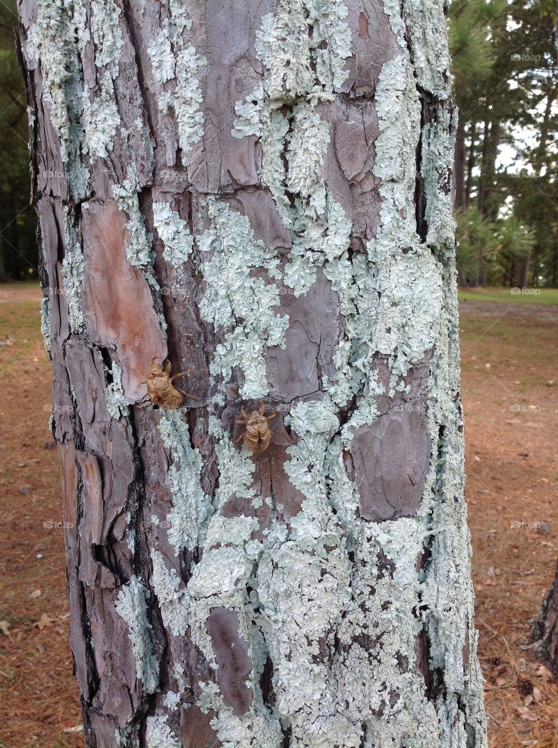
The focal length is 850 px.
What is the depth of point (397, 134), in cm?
45.0
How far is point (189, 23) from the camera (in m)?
0.43
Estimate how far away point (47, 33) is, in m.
0.45
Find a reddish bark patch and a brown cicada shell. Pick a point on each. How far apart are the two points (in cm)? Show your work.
Reddish bark patch: at (118, 298), depth ≈ 46.8 cm
Brown cicada shell: at (165, 386), depth ≈ 45.5 cm
Difference across the image ≈ 5.6 cm
Depth difference = 46.8 − 45.5 = 1.3 cm
Total distance = √(difference across the image² + depth difference²) = √(5.6² + 1.3²) = 5.7 cm
